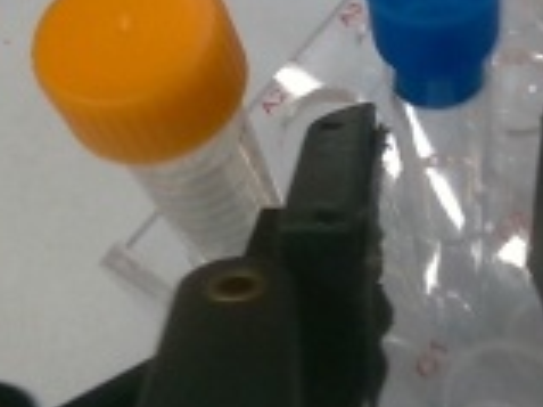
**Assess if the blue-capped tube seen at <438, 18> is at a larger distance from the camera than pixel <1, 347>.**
no

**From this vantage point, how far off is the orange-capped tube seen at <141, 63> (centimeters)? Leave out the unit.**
7.7

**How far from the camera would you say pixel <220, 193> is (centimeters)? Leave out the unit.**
7.7

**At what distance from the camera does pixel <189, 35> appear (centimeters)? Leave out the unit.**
7.7

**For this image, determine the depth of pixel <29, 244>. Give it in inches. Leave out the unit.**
8.4

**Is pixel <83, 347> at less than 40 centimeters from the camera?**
yes

